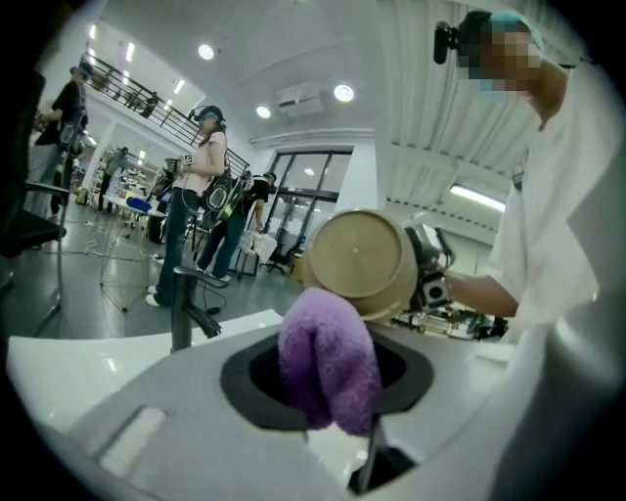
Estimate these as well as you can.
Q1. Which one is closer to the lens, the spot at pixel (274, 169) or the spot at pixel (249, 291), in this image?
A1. the spot at pixel (249, 291)

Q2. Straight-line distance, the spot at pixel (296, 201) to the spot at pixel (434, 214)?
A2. Somewhere around 4.27 m.

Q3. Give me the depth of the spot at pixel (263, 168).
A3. Its depth is about 5.39 m.

